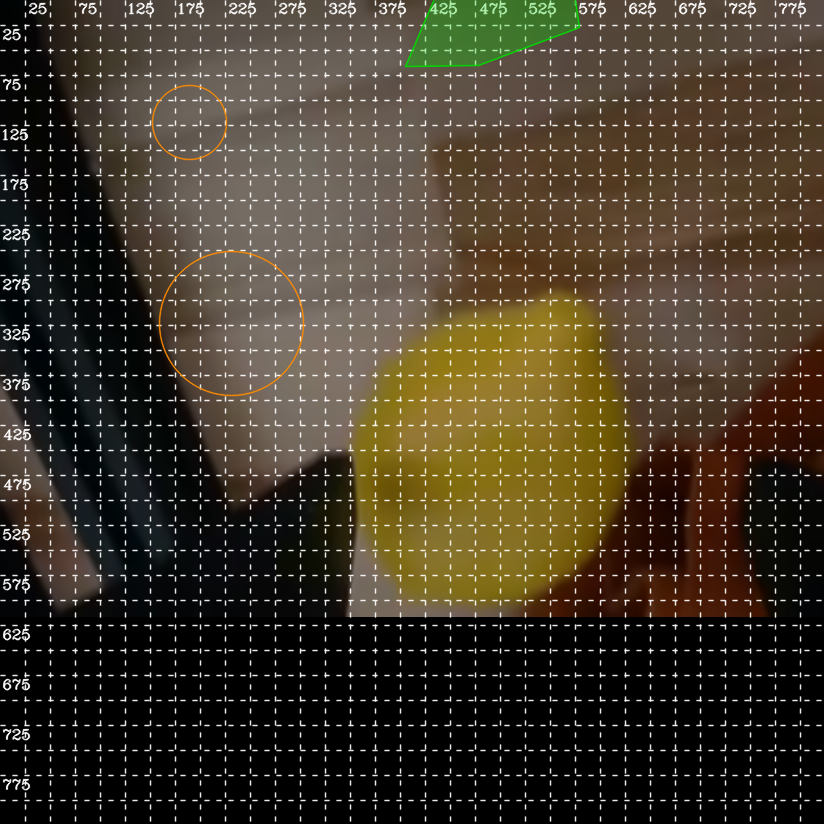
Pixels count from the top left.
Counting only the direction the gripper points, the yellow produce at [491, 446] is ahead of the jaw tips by 0.8 centimeters.
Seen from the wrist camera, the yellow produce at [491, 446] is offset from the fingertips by 0.9 centimeters to the left.
